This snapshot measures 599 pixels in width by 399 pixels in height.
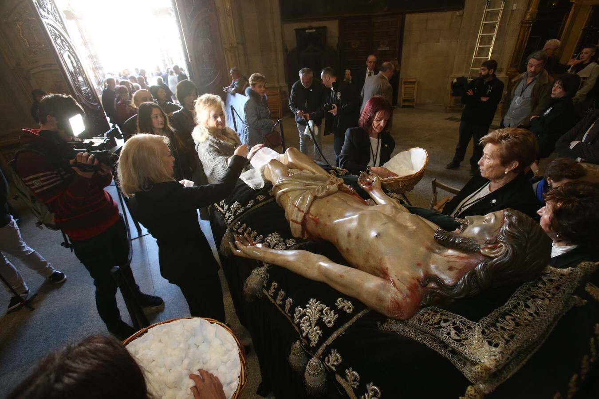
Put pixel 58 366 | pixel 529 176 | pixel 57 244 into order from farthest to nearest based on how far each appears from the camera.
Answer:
1. pixel 57 244
2. pixel 529 176
3. pixel 58 366

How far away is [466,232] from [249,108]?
3.31 meters

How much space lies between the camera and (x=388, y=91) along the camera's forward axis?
4965 mm

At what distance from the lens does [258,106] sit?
12.9 ft

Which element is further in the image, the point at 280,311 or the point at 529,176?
the point at 529,176

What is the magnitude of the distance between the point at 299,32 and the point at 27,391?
1000cm

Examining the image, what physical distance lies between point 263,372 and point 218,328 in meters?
0.84

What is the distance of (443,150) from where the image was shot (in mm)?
5570

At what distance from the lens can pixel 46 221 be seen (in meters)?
2.01

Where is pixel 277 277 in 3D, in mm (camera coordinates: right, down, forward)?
(-128, 449, 1552)

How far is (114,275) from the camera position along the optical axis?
160 centimetres

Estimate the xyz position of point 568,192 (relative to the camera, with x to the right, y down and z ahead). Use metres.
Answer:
(1.28, -0.03, 1.29)

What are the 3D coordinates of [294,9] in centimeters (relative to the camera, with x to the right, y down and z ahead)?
(-15, -595, 848)

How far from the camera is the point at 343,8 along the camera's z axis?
8.45 metres

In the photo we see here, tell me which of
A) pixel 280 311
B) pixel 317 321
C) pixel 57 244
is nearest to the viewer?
pixel 317 321

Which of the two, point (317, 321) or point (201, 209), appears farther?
point (201, 209)

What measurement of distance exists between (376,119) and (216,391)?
2.33 meters

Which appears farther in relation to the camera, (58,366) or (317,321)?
(317,321)

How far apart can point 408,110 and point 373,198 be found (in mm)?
8194

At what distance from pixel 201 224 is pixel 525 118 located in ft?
16.4

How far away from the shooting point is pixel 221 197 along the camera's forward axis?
163 centimetres

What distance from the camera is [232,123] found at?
5.14 m

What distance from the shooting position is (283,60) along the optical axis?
29.3 feet
